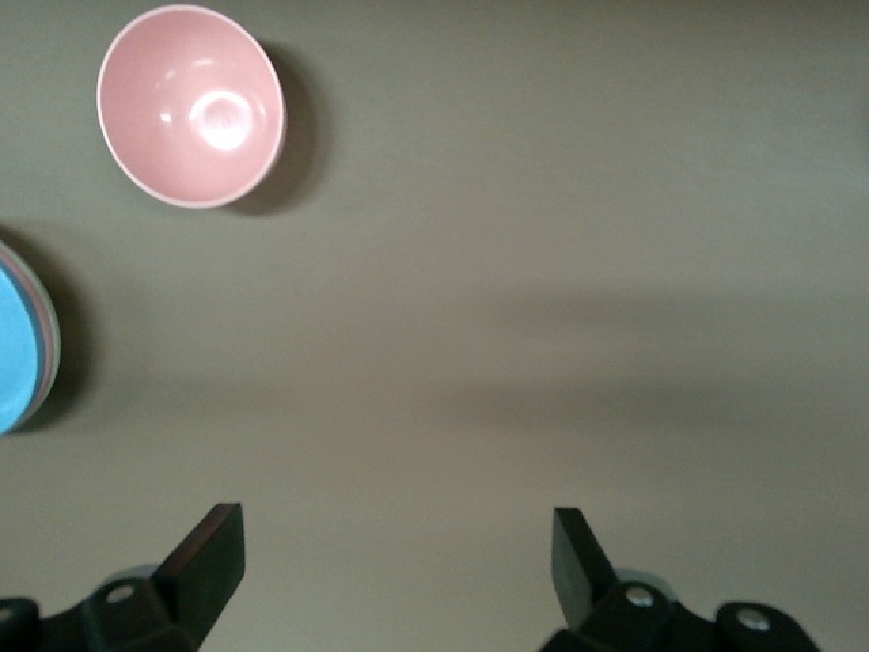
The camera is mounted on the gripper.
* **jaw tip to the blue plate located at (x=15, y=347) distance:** 450 mm
